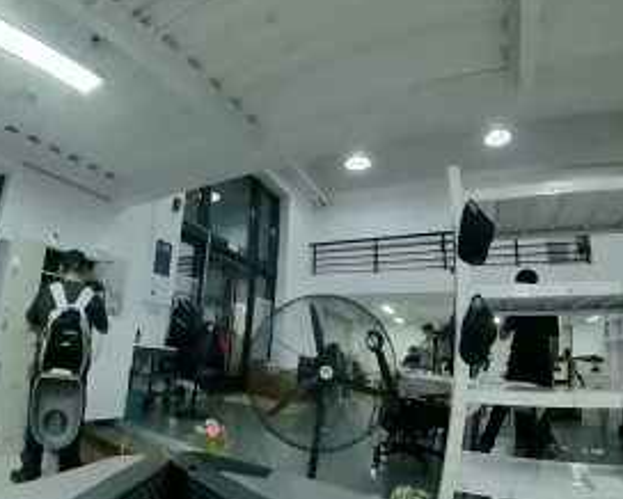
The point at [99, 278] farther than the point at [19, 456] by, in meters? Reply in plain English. The depth of the point at [99, 278] exceeds that of the point at [19, 456] by 1.11 m.
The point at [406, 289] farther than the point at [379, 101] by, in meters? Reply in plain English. The depth of the point at [406, 289] exceeds that of the point at [379, 101] by 4.95 m.
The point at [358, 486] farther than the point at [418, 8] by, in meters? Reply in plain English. The depth of the point at [358, 486] exceeds that of the point at [418, 8] by 0.34 m.
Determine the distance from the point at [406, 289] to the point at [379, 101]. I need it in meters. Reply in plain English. The distance separating the point at [406, 289] and the point at [379, 101] is roughly 5.47 m.
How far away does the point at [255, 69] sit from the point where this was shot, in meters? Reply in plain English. Along the camera's viewing axis, the point at [255, 69] is 2.21 m out.
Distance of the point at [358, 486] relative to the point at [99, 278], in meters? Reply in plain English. The straight-line distance between the point at [99, 278] and the point at [358, 486] is 2.82 m.
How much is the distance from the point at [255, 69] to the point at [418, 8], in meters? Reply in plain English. The Euclidean distance from the point at [255, 69] to the point at [418, 8] measures 1.05 m.
